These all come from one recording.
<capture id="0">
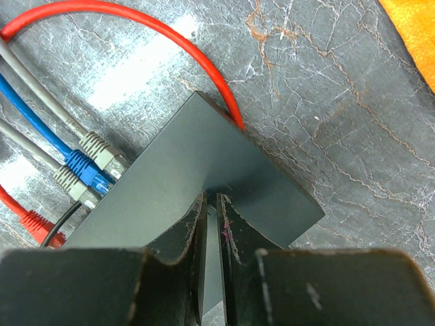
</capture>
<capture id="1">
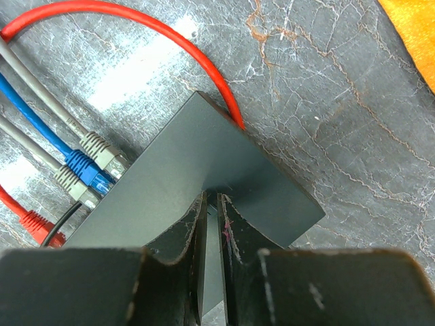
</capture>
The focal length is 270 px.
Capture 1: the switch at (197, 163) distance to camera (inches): 6
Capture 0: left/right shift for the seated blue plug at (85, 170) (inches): left: 3
